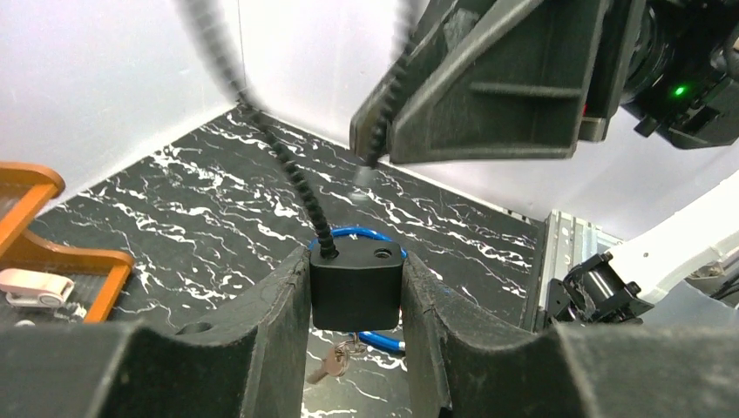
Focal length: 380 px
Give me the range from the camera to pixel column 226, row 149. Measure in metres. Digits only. 0.748
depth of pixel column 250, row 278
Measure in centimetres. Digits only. 53.8
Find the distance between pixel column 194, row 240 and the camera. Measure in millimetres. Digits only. 572
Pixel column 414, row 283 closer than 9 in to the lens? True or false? True.
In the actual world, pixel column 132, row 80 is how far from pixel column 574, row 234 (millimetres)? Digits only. 843
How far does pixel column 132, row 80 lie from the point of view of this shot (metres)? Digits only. 0.634
